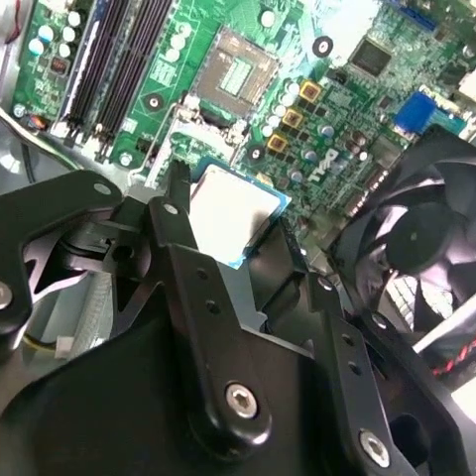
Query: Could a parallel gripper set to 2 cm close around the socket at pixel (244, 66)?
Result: nope
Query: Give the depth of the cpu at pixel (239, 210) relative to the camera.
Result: 15 cm
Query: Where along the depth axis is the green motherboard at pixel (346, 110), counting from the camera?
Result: 25 cm
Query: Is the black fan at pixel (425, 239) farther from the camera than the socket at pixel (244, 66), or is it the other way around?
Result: the socket
